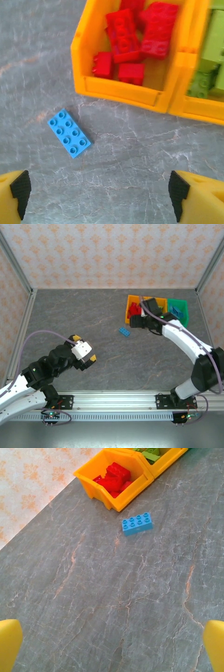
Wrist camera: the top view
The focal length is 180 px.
> How distant is the loose blue brick located at (69, 133) from the gripper fingertips (millimeters)?
158
